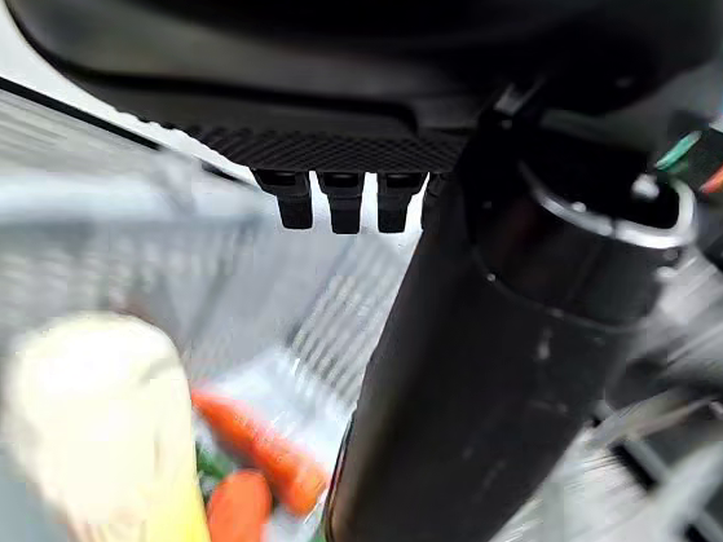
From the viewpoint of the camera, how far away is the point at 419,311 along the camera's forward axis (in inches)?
2.64

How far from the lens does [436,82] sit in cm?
5.0

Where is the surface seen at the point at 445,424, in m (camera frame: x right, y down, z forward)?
(0.015, 0.028, 0.070)

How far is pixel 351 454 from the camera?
0.303 ft

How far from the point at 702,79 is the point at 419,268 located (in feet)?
0.145

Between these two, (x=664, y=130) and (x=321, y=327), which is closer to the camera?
(x=664, y=130)

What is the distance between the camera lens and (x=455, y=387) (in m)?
0.066

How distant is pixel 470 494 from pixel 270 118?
7.8cm

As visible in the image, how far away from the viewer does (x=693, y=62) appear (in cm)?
4.4

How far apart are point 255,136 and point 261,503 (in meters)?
0.246

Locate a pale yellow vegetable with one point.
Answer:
[98,437]

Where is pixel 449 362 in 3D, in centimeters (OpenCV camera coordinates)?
(1.5, 1.5, 6.5)

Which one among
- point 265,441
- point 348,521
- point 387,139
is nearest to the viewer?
point 387,139

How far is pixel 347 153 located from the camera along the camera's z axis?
7.5 centimetres

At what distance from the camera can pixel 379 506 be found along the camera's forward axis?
89mm

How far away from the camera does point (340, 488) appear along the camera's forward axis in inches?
4.02

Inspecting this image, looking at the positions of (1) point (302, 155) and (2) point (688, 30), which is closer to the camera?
(2) point (688, 30)

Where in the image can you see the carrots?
(255, 443)

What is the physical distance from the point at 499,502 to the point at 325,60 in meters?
0.081
